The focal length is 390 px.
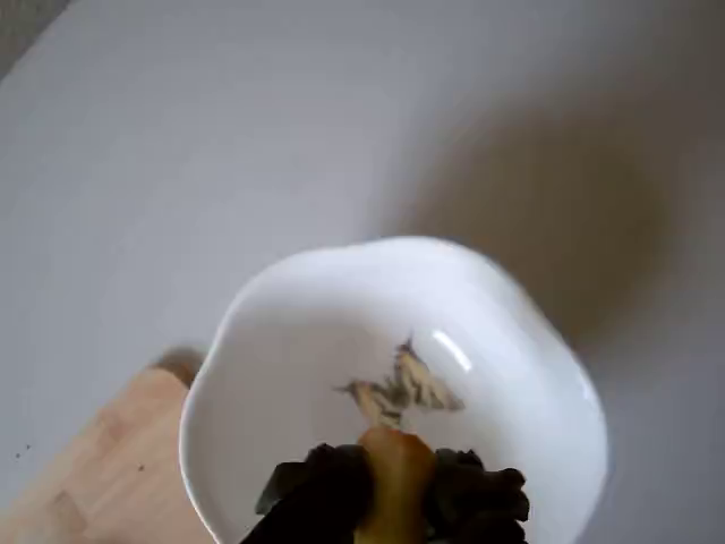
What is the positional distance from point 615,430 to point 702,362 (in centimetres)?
3.9

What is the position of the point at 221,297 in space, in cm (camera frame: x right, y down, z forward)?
(-5.0, 0.0, 18.0)

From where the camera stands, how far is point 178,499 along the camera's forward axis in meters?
0.176

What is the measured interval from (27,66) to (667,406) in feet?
1.098

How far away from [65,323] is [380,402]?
158 mm

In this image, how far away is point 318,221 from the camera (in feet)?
0.569

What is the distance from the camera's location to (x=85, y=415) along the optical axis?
19.0cm

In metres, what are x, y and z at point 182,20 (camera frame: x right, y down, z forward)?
(-0.071, -0.133, 0.190)

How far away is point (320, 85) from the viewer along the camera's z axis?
17.6 centimetres

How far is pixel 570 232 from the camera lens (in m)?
0.153

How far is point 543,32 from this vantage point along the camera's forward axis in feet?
0.520

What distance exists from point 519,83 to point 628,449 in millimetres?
147

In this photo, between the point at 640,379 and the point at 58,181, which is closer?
the point at 640,379

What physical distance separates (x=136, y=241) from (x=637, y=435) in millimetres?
225

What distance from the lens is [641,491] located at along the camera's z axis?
0.470ft

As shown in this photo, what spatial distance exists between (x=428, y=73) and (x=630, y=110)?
7.9 cm

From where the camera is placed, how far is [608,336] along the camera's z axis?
148mm

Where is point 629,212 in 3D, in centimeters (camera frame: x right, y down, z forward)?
(11.3, -3.2, 14.9)

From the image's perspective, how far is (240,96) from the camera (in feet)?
0.602
